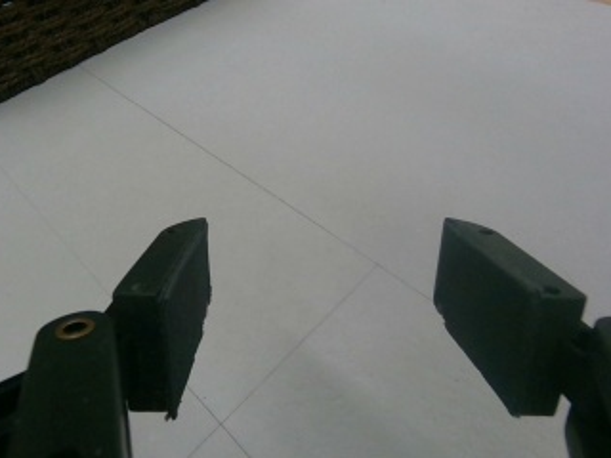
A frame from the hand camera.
Of pixel (84, 189) and pixel (560, 346), the camera is farther from pixel (84, 189).
The 3D distance between pixel (329, 132) and pixel (84, 189) comes to 5.7 inches.
Judging by eye, pixel (464, 186) is 8.5 inches from the camera.
Behind pixel (461, 184), at a greater camera distance, sits pixel (527, 107), by 1.4 inches.
The 3D distance between pixel (560, 346) and pixel (472, 168) comes to 6.6 inches.
Measured point to point, pixel (464, 186) and pixel (527, 107) are 3.1 inches apart.
Pixel (329, 132) lies at roughly 9.7 inches from the camera.
